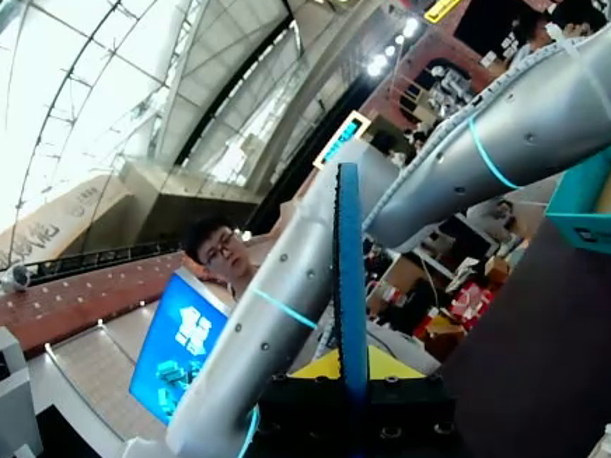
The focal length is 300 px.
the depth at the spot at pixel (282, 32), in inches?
216.9 in
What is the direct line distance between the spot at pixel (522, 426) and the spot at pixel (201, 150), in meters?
6.435 m
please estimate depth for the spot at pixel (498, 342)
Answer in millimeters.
617 mm
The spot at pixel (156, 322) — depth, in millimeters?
1362 mm
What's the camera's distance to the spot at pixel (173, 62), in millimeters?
3990 mm
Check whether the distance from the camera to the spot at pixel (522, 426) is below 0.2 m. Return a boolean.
False
